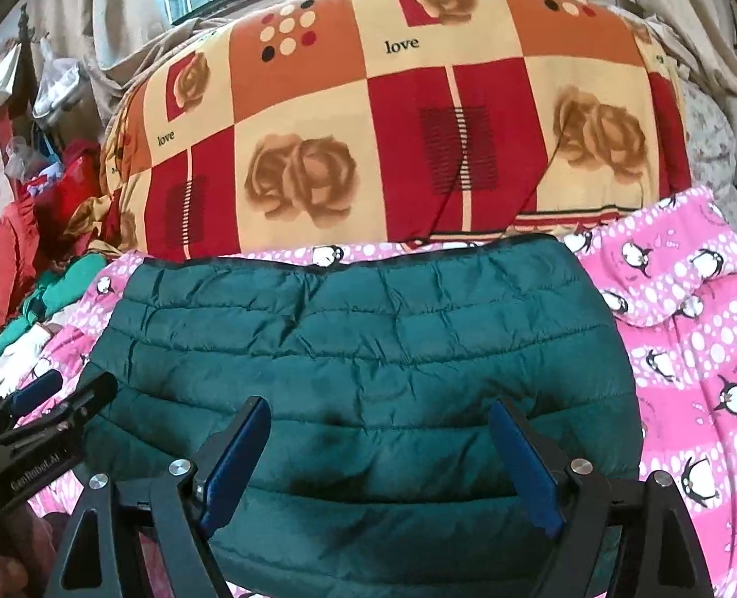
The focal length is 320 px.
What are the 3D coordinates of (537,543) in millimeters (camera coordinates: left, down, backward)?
(-78, 112, -98)

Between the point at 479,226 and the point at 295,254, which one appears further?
the point at 295,254

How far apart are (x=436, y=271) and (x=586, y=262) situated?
0.283 meters

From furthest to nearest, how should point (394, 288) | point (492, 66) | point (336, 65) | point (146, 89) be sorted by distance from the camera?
point (146, 89), point (336, 65), point (492, 66), point (394, 288)

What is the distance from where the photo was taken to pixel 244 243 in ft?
1.721

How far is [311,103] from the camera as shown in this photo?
17.72 inches

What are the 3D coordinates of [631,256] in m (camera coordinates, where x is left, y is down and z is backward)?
(-0.361, -0.065, -0.326)

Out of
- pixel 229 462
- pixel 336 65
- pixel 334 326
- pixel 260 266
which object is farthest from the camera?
pixel 336 65

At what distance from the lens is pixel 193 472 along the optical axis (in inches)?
2.65

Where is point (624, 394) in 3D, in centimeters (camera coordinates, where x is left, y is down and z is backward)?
(-14.9, 5.4, -13.4)

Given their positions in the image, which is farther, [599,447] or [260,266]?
[260,266]

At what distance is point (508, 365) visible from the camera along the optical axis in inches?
6.84

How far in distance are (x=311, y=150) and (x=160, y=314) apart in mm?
350

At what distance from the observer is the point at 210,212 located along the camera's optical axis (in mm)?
537

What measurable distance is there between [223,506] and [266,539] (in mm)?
86

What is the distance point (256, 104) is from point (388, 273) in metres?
0.457

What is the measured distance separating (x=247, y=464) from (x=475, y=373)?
0.135 meters

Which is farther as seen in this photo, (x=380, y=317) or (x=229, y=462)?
(x=380, y=317)

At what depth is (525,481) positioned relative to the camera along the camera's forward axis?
0.075 metres

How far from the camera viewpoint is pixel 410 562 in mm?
108

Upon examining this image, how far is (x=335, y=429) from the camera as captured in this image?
160 millimetres

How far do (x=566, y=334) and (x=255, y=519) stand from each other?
211 mm

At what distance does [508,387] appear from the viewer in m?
0.166
